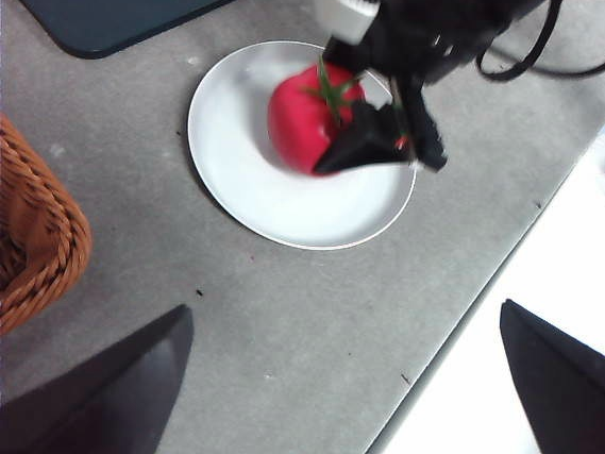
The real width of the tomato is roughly 5.7 cm.
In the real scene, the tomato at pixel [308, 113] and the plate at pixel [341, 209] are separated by 8.8 cm, point to point.
